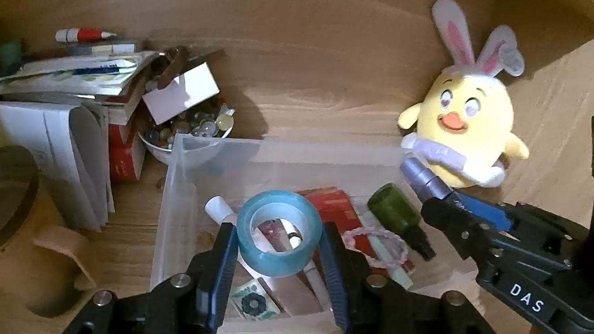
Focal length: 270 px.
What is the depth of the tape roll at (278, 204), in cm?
13.0
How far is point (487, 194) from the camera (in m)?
0.36
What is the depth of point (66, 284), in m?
0.14
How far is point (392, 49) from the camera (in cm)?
33.8
